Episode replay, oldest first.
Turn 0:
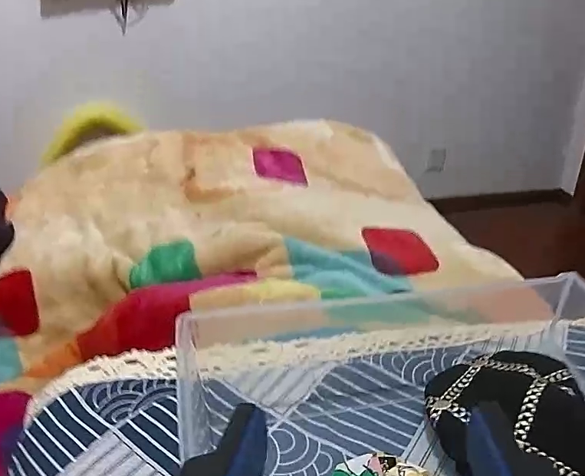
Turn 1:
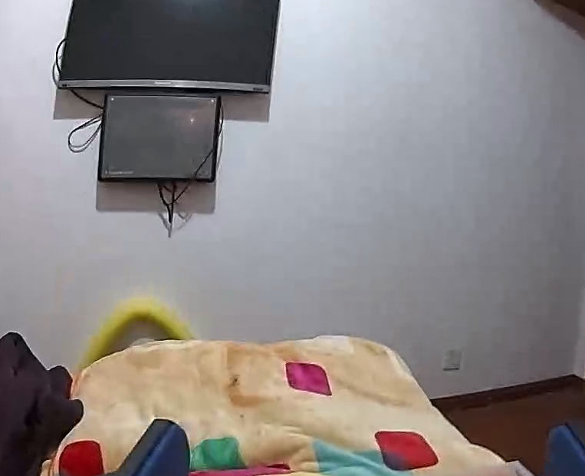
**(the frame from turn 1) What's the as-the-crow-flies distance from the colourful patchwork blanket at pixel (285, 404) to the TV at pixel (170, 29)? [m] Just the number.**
1.262

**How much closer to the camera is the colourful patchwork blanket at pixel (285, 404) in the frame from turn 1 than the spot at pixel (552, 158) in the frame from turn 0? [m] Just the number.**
1.315

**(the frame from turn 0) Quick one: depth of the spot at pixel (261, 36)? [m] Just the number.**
1.418

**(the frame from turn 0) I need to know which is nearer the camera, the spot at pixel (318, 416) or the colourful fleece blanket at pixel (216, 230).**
spot at pixel (318, 416)

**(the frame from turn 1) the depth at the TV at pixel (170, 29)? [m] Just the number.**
1.444

